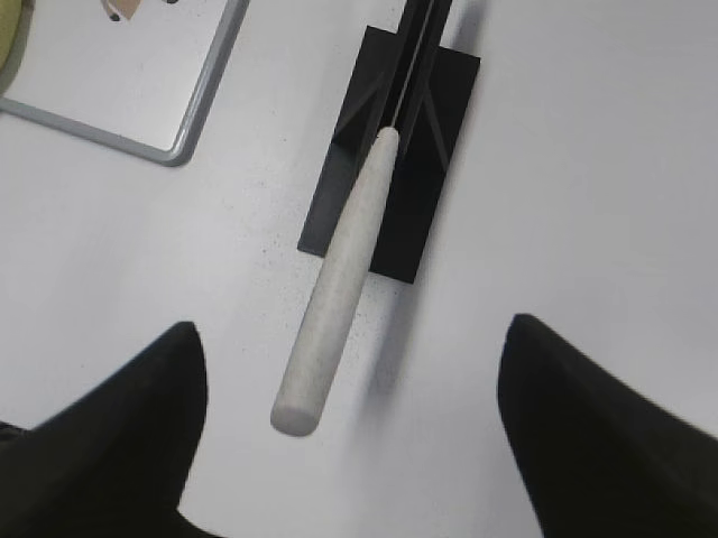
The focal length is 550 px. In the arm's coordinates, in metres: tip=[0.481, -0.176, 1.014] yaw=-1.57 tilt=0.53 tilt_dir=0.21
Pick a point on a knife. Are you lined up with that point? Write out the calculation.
Knife: at (332, 289)
Where the gripper would land: (392, 320)
Error right in the picture: about -0.017 m
Error up in the picture: about 0.017 m
Picture right, in the arm's axes = (cos(yaw), sin(yaw)) = (cos(-1.57), sin(-1.57)) = (0.001, -1.000)
Picture up, in the arm's axes = (-sin(yaw), cos(yaw)) = (1.000, 0.001)
Move = error right * picture right + error up * picture up = -0.017 * (0.001, -1.000) + 0.017 * (1.000, 0.001) = (0.017, 0.017) m
New position = tip + move = (0.481, -0.176) + (0.017, 0.017) = (0.498, -0.159) m
Distance to move = sqrt(0.017^2 + 0.017^2) = 0.024 m
Lined up (within 0.02 m)? 0.024 >= 0.02, so no
